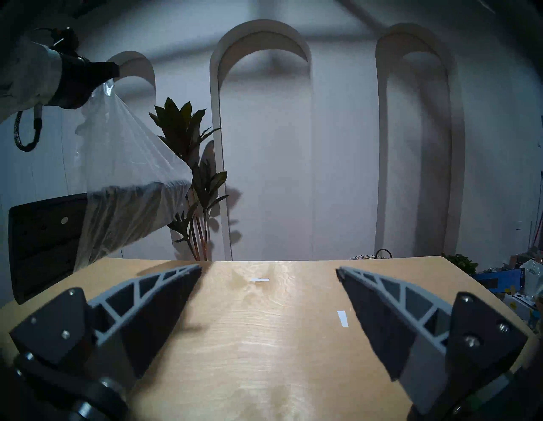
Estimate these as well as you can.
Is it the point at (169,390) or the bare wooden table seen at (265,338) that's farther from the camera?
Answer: the bare wooden table seen at (265,338)
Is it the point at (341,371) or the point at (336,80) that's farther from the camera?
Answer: the point at (336,80)
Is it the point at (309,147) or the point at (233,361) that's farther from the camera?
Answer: the point at (309,147)
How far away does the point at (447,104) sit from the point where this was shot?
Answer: about 1.535 m
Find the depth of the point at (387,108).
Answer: about 1.615 m
